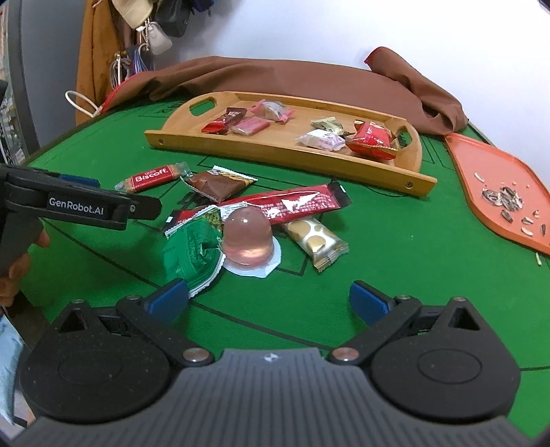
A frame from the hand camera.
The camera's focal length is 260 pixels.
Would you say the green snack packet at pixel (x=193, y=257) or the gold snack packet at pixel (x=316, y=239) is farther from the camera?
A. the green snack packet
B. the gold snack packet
B
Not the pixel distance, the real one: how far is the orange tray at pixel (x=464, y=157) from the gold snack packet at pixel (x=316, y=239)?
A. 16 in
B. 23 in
A
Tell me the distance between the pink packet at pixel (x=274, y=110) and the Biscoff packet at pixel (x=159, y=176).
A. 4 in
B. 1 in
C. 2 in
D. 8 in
D
